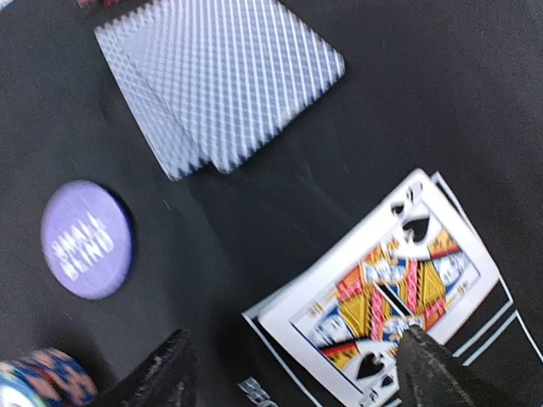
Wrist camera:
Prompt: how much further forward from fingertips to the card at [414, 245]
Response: 3 centimeters.

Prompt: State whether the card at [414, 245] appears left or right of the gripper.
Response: Right.

